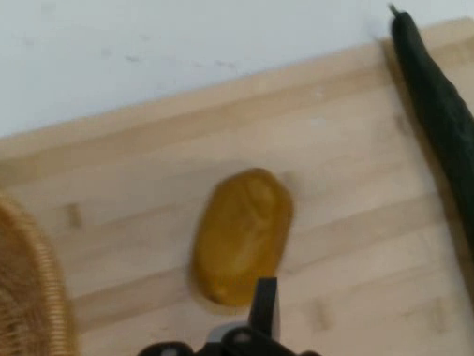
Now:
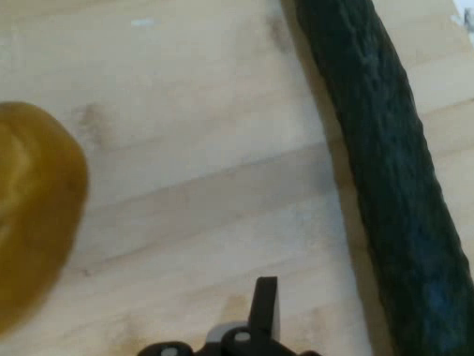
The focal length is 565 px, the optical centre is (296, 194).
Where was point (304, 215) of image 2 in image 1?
[426, 238]
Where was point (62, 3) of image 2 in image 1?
[267, 111]
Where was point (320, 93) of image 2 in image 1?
[432, 160]
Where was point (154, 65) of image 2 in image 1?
[324, 146]
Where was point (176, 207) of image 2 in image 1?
[343, 232]
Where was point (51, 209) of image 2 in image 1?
[282, 227]
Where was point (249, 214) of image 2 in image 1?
[390, 237]
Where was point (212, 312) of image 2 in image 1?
[370, 298]
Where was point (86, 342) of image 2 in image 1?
[293, 314]
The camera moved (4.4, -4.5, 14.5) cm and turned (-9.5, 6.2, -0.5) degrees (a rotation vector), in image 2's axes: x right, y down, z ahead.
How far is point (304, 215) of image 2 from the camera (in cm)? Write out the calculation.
Match in image 1: (426, 238)
Lens distortion: small
With the camera's turn undone = (426, 238) rotated by (9.5, -6.2, 0.5) degrees = (363, 145)
Shift in y = 145 - 215 = -70 px
Pixels from centre = 145 - 194 = -49 px
Depth = (focal length * move down - pixels from centre * move ahead) / shift = (565 * (-4.5) - (-49) * 14.5) / (-70) = (-2542.5 - (-710.5)) / (-70) = -1832 / (-70) = 26.2 cm
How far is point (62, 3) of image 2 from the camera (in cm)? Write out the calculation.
Match in image 1: (267, 111)
Lens distortion: small
With the camera's turn undone = (267, 111) rotated by (9.5, -6.2, 0.5) degrees = (204, 10)
Shift in x = 204 - 62 = 142 px
Pixels from centre = 204 - 296 = -92 px
Depth = (focal length * move right - pixels from centre * move ahead) / shift = (565 * 4.4 - (-92) * 14.5) / 142 = (2486 - (-1334)) / 142 = 3820 / 142 = 26.9 cm
